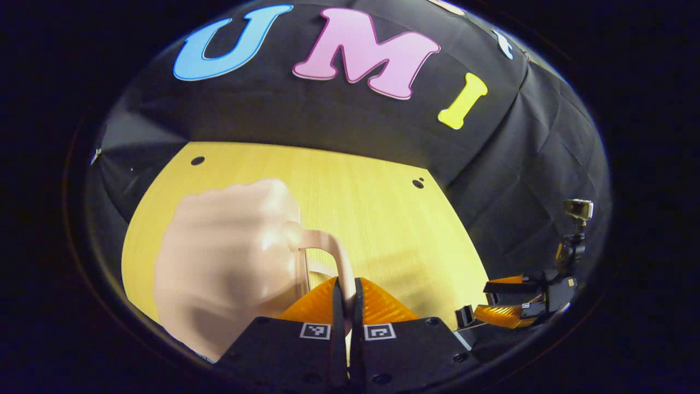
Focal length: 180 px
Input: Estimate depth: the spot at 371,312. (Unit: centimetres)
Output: I'd say 8.4 cm.
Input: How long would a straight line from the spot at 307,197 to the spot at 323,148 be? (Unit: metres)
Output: That's roughly 0.252 m.
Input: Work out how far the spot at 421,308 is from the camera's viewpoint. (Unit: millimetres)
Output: It's roughly 336 mm from the lens.
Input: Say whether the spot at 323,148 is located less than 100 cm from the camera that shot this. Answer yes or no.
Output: yes
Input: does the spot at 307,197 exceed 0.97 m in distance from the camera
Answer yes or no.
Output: no
